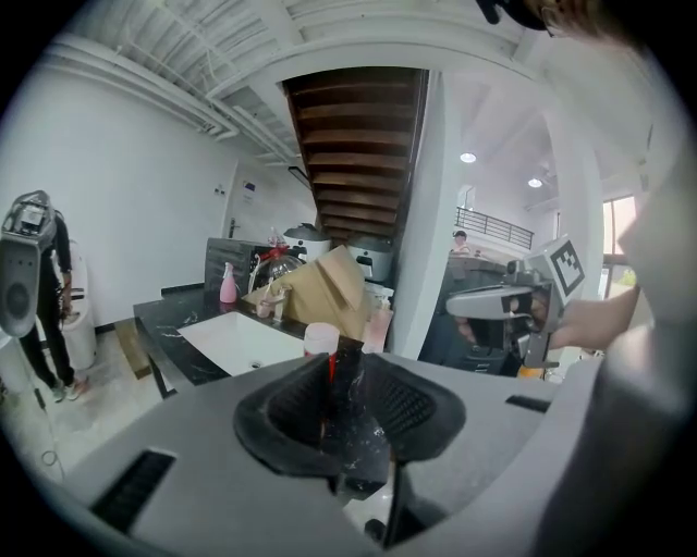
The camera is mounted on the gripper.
Relative to the camera, the point at column 268, row 178 sits at a depth of 2.85m.
From where the picture was taken, the point at column 256, row 155 is about 2.34m away.
Comparing the point at column 242, row 165 and the point at column 383, row 149, the smaller distance from the camera belongs to the point at column 383, row 149.
The estimated depth of the point at column 453, row 165 from the camera is 0.68m.
The depth at the point at column 253, row 238 is 2.94m.
The point at column 356, row 395 sits 0.37m from the camera.
